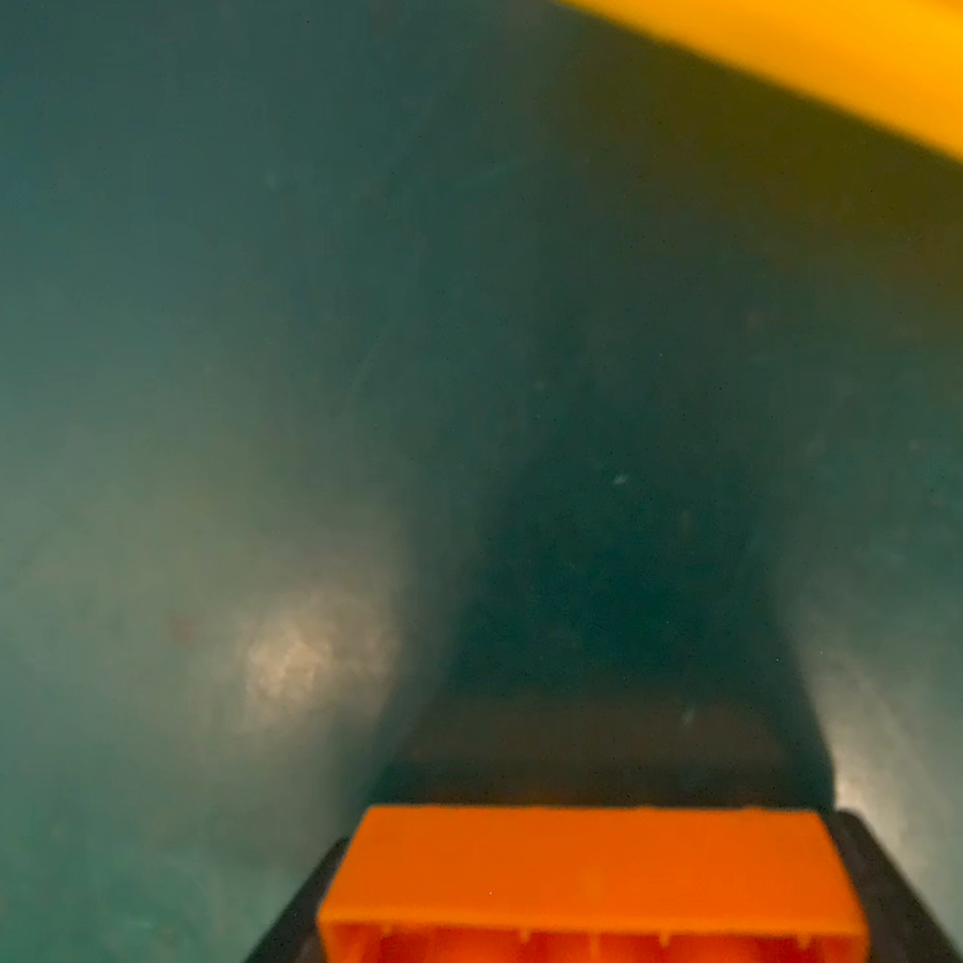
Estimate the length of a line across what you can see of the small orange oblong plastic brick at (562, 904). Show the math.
Physical size ≈ 6.4 cm
Edge pixels: (322, 904), (865, 904)
Size in the image = 865 − 322 = 543 px
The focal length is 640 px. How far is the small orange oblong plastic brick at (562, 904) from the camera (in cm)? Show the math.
Distance = focal length × physical size / size in the image = 640 × 6.4 / 543 = 7.5 cm
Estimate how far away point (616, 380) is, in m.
0.09
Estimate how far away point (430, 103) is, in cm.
8.0
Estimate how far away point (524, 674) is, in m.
0.10
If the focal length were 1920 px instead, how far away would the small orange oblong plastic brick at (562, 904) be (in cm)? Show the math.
Distance = focal length × physical size / size in the image = 1920 × 6.4 / 543 = 22.6 cm
